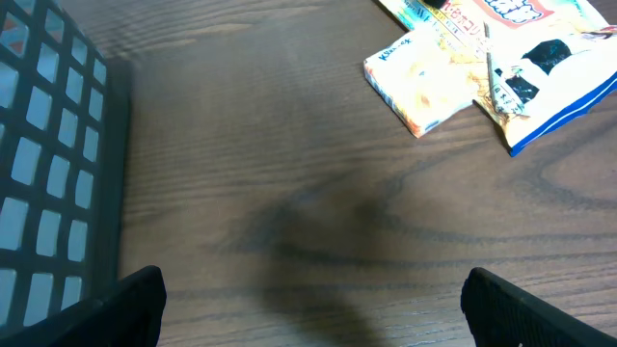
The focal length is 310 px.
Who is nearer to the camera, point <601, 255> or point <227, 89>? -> point <601, 255>
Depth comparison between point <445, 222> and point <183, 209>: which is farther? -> point <183, 209>
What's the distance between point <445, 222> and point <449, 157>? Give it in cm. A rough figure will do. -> 5 cm
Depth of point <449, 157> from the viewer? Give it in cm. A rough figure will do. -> 24 cm
